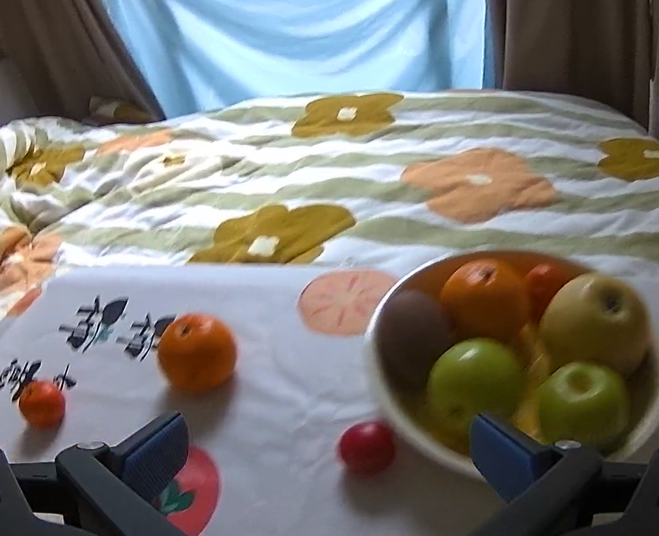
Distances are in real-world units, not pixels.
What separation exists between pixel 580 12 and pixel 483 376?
1383 millimetres

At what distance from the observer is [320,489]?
0.854 ft

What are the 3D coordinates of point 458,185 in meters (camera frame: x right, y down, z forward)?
(0.237, -0.155, 0.867)

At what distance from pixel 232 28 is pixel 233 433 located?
1.561 meters

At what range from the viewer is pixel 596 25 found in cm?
116.0

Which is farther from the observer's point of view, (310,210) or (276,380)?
(310,210)

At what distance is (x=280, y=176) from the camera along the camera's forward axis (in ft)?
3.370

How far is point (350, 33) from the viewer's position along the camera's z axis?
148.5 cm

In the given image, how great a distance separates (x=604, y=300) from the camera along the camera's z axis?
0.845 feet

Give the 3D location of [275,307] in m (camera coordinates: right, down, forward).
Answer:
(-0.044, 0.032, 0.395)

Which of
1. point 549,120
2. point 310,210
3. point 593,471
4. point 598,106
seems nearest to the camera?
point 593,471

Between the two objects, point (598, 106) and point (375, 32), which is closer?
point (598, 106)

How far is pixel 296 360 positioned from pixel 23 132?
1.263 metres

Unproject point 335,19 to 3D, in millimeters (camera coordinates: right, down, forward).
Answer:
(22, -824, 1462)

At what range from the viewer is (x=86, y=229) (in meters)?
1.001

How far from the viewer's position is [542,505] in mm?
67

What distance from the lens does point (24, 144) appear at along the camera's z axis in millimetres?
1166

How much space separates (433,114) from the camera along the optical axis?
3.715 feet

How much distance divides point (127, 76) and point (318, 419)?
66.67 inches

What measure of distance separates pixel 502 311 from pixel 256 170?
850 mm

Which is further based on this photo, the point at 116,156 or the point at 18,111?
the point at 18,111

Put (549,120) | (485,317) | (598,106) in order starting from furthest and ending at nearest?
(598,106) → (549,120) → (485,317)

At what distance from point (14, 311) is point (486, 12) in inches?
59.76
